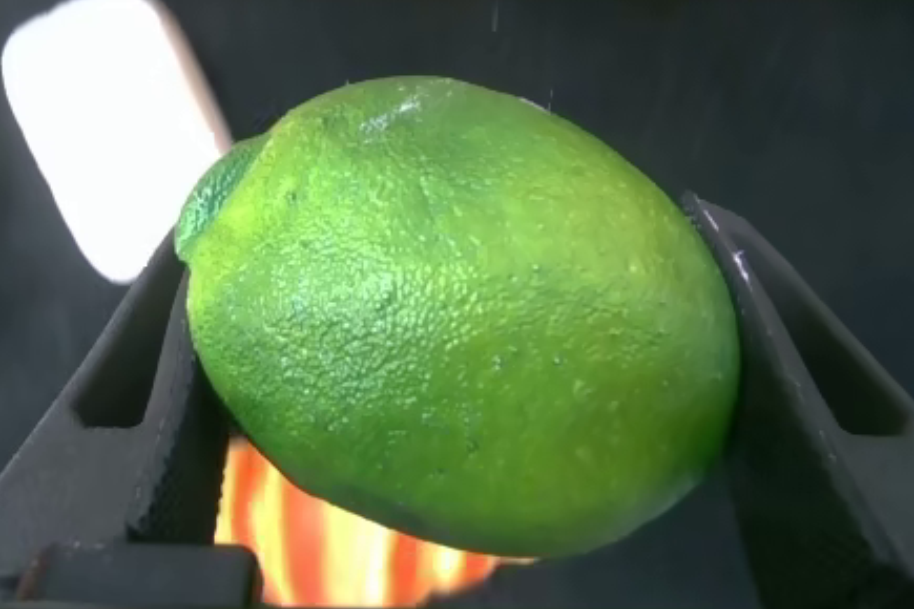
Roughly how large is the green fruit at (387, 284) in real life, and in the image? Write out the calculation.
True span ≈ 8.2 cm
Opposite edges: (189, 199), (726, 429)
Span in the image = √((726 - 189)² + (429 - 199)²) = 584 px
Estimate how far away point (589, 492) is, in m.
0.084
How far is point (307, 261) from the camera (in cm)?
8.2
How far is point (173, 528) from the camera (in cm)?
7.9
